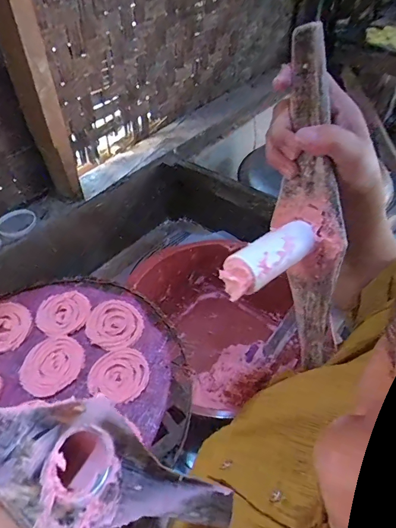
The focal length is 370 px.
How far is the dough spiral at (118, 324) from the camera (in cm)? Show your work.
Endpoints: (85, 324), (144, 324)
Physical size ≈ 8.8 cm
Size in the image = 144 − 85 = 59 px
Depth = focal length × physical size / size in the image = 370 × 8.8 / 59 = 55.2 cm
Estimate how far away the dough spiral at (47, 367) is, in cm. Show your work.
Endpoints: (20, 367), (82, 367)
Physical size ≈ 8.5 cm
Size in the image = 82 − 20 = 62 px
Depth = focal length × physical size / size in the image = 370 × 8.5 / 62 = 50.7 cm
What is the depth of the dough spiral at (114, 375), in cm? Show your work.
Endpoints: (87, 376), (149, 376)
Physical size ≈ 8.4 cm
Size in the image = 149 − 87 = 62 px
Depth = focal length × physical size / size in the image = 370 × 8.4 / 62 = 50.1 cm
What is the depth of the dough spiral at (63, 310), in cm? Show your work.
Endpoints: (36, 313), (89, 313)
Physical size ≈ 8.2 cm
Size in the image = 89 − 36 = 53 px
Depth = focal length × physical size / size in the image = 370 × 8.2 / 53 = 57.2 cm
